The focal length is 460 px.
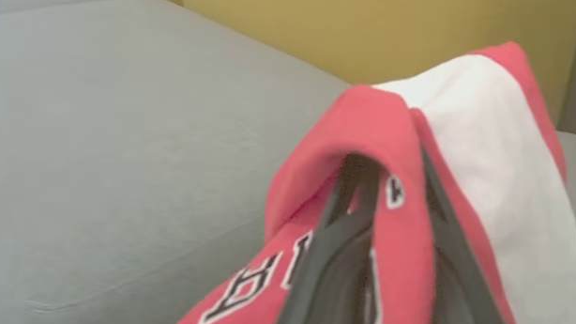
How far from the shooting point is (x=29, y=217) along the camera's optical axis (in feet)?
1.77

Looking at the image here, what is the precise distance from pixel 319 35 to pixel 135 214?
20.74 inches

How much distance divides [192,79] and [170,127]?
162 mm

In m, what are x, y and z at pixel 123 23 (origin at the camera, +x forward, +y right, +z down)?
(1.077, -0.358, -0.307)

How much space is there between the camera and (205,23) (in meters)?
1.12

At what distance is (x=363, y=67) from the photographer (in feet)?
2.65

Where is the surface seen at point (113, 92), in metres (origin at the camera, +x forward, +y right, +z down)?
(0.743, -0.256, -0.106)

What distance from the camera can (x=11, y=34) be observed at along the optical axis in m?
1.05

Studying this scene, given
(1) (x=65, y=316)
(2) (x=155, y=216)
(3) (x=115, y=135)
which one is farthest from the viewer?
(3) (x=115, y=135)

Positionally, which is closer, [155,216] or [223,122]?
[155,216]

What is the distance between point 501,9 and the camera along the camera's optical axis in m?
0.58

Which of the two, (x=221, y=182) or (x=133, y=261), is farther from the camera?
(x=221, y=182)

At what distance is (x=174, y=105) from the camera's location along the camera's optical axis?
2.284 feet

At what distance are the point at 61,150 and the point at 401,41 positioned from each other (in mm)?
496

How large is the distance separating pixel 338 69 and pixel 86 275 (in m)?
0.56

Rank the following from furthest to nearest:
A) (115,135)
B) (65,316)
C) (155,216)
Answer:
(115,135) > (155,216) > (65,316)

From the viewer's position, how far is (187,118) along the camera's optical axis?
2.164 feet

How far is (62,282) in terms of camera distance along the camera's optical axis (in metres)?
0.47

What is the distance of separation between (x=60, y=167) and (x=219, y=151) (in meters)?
0.18

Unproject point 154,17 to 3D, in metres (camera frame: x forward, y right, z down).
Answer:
(1.134, -0.310, -0.342)

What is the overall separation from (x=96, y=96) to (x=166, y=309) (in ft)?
1.25

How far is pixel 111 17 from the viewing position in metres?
1.12
